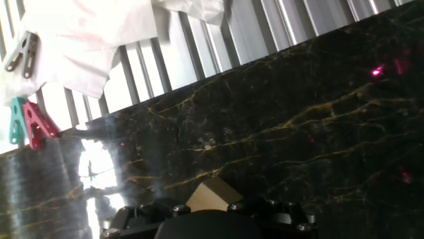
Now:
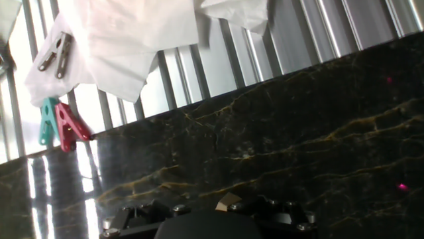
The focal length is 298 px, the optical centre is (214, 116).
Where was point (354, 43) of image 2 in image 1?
[311, 30]
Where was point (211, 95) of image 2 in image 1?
[173, 88]
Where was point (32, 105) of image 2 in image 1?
[3, 105]
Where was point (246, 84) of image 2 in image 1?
[206, 76]
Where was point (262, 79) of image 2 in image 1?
[221, 70]
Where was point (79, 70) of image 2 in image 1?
[46, 69]
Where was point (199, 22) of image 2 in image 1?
[158, 16]
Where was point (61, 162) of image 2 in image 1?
[31, 160]
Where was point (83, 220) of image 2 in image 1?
[54, 216]
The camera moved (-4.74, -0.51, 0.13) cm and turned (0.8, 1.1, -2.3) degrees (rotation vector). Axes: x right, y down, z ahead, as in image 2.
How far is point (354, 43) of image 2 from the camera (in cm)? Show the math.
Match in image 1: (311, 30)
Lens distortion: small
With the camera's turn undone = (311, 30) rotated by (-0.8, -1.1, 2.3) degrees = (308, 39)
Disparity in x = 308 - 354 = -46 px
Pixels from centre = 308 - 214 = 94 px
Depth = (focal length · move right - pixels from centre · move ahead) / disparity = (298 · (-4.74) - 94 · 0.13) / (-46) = (-1412.52 - 12.22) / (-46) = -1424.74 / (-46) = 31.0 cm
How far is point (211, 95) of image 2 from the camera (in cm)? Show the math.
Match in image 1: (173, 88)
Lens distortion: small
With the camera's turn undone = (173, 88) rotated by (-0.8, -1.1, 2.3) degrees = (168, 90)
Disparity in x = 168 - 211 = -43 px
Pixels from centre = 168 - 214 = -46 px
Depth = (focal length · move right - pixels from centre · move ahead) / disparity = (298 · (-4.74) - (-46) · 0.13) / (-43) = (-1412.52 - (-5.98)) / (-43) = -1406.54 / (-43) = 32.7 cm
